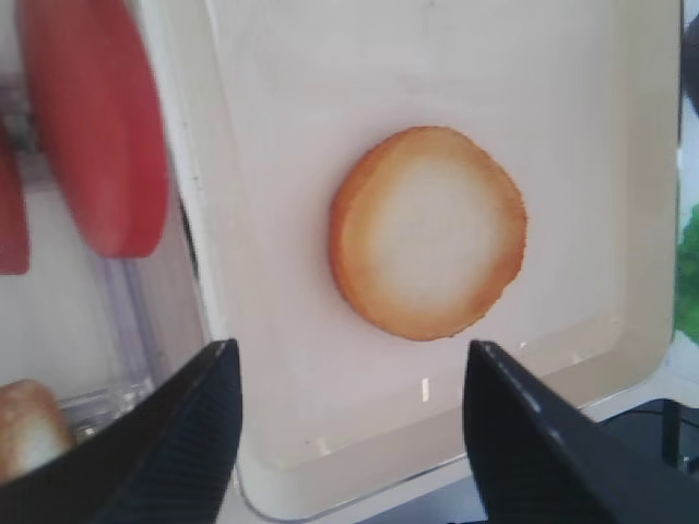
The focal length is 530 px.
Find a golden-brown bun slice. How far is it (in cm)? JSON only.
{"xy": [428, 215], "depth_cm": 23.4}
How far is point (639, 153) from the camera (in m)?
0.285
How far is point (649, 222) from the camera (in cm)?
29.8
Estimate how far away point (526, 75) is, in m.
0.262
